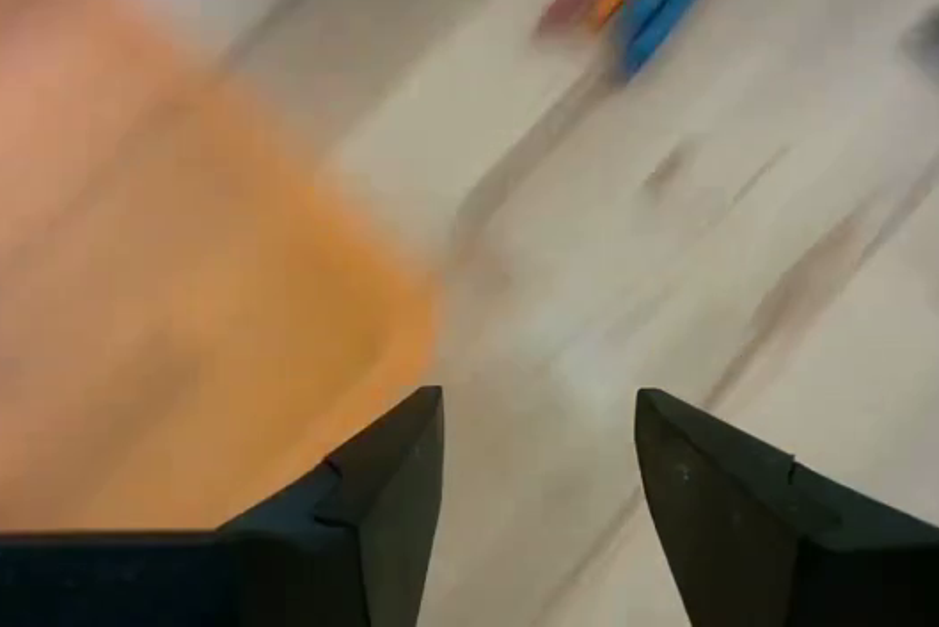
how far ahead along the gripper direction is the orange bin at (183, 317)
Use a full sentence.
The forward distance from the fingertips along the gripper's axis to the orange bin at (183, 317) is 8.1 cm.

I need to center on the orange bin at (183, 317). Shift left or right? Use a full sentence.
In this image, the orange bin at (183, 317) sits on the gripper's left.

